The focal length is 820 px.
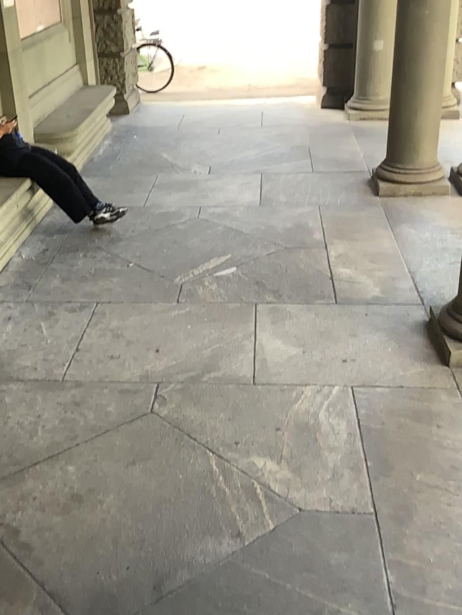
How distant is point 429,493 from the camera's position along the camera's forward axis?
3.36 metres

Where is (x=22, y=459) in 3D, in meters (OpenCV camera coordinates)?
(-0.92, 0.68, 3.57)

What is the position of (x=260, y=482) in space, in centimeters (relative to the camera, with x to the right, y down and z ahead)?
(12, 73, 344)

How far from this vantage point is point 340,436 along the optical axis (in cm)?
375

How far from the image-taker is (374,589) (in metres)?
2.88

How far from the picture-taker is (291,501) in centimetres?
332

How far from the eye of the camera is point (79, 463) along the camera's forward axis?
11.6ft

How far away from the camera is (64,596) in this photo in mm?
2822

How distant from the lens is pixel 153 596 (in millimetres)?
2830

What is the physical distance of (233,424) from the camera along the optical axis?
384 centimetres

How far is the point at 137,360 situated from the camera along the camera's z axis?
4.42 m
